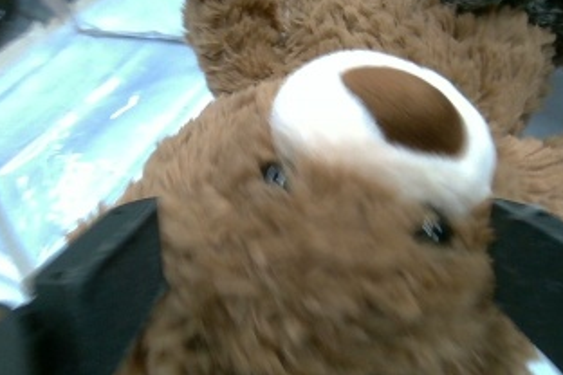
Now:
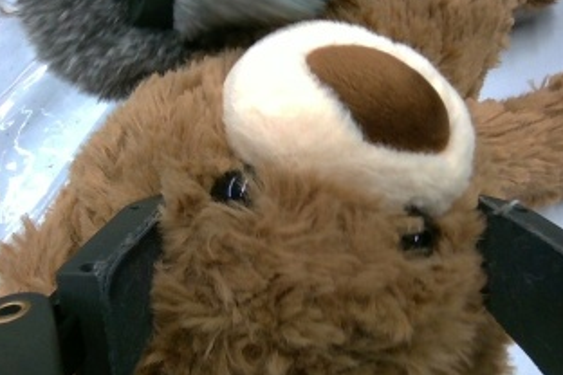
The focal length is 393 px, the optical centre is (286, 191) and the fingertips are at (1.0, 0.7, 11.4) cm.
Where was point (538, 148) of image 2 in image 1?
out of view
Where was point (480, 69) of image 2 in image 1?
[521, 110]
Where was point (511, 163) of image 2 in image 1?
[552, 195]
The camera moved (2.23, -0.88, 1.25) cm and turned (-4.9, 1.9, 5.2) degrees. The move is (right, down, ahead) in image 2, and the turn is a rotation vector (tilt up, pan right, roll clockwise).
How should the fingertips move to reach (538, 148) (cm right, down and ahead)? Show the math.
In image 1: out of view, so can't triangulate
Depth ≈ 14.2 cm
Right of the camera = (x − centre x) × depth ÷ focal length = (538 − 286) × 14.2 ÷ 393 = 9.1 cm
Down from the camera = (y − centre y) × depth ÷ focal length = (148 − 191) × 14.2 ÷ 393 = -1.6 cm
From the fingertips = (right, down, depth) − fingertips = (9.1, -1.6, 14.2) − (1.0, 0.7, 11.4) = (8.1, -2.3, 2.8) cm
If I closed now, would that point be between the fingertips? no
